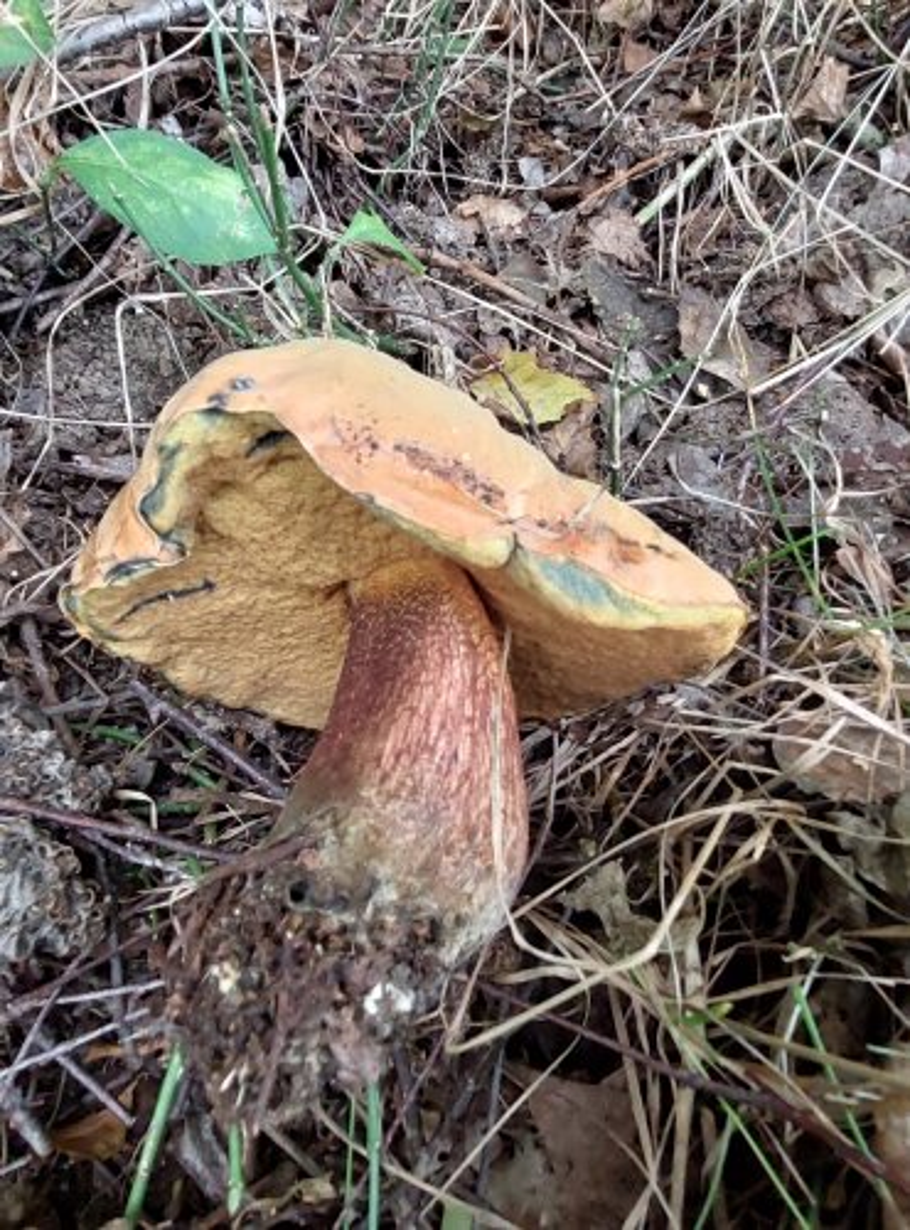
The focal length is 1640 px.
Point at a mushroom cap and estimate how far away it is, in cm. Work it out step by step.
Position in the image: (355, 507)
Endpoints: (109, 507), (734, 591)
Size in pixels = √((734 − 109)² + (591 − 507)²) = 631 px
Real size ≈ 10.5 cm
Depth = focal length × real size ÷ size in pixels = 1640 × 10.5 ÷ 631 = 27.3 cm
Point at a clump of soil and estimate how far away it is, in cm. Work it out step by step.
Position in the image: (293, 985)
Endpoints: (197, 1071), (387, 906)
Size in pixels = √((387 − 197)² + (1071 − 906)²) = 252 px
Real size ≈ 4.2 cm
Depth = focal length × real size ÷ size in pixels = 1640 × 4.2 ÷ 252 = 27.3 cm
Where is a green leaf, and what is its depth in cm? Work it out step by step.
Position in the image: (170, 195)
Endpoints: (75, 146), (274, 249)
Size in pixels = √((274 − 75)² + (249 − 146)²) = 224 px
Real size ≈ 4.9 cm
Depth = focal length × real size ÷ size in pixels = 1640 × 4.9 ÷ 224 = 35.9 cm
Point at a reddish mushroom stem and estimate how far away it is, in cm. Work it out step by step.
Position in the image: (365, 854)
Endpoints: (247, 1115), (478, 599)
Size in pixels = √((478 − 247)² + (1115 − 599)²) = 565 px
Real size ≈ 9.7 cm
Depth = focal length × real size ÷ size in pixels = 1640 × 9.7 ÷ 565 = 28.2 cm
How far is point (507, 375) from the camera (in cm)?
40.3
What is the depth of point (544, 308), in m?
0.421
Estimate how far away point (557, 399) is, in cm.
40.0
